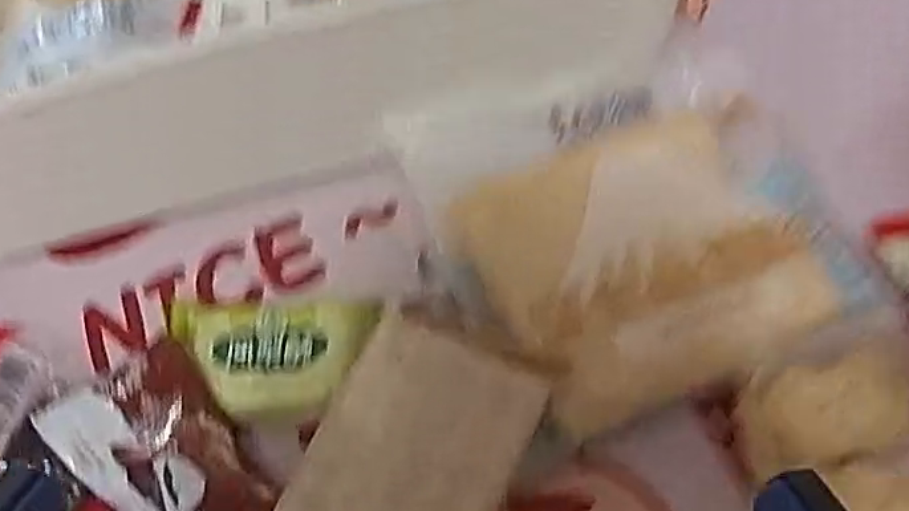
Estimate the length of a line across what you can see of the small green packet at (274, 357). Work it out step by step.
True span ≈ 4.2 cm
Edges: (274, 299), (275, 426)
Span in pixels = √((275 - 274)² + (426 - 299)²) = 127 px
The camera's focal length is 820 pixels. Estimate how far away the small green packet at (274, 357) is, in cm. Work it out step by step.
Depth = focal length × true span / span in pixels = 820 × 4.2 / 127 = 27.1 cm
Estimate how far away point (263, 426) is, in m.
0.257
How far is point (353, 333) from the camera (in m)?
0.259
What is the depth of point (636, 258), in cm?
24.6
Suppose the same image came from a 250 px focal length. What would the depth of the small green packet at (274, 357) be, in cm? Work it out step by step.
Depth = focal length × true span / span in pixels = 250 × 4.2 / 127 = 8.3 cm
